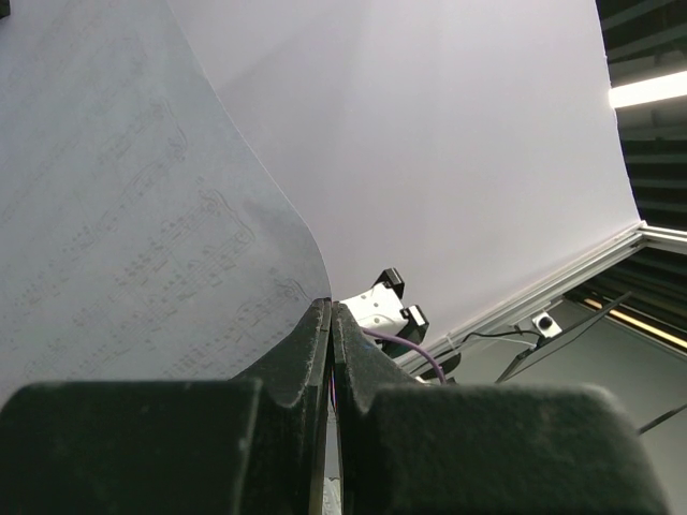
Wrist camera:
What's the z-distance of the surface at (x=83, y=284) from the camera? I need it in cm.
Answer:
16 cm
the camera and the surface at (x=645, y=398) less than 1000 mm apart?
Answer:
no
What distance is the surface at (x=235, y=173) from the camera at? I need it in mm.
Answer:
147 mm
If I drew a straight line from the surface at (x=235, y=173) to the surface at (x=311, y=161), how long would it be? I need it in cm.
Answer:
62 cm
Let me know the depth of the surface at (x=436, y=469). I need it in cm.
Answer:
3 cm
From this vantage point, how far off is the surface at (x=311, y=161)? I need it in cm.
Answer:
75 cm
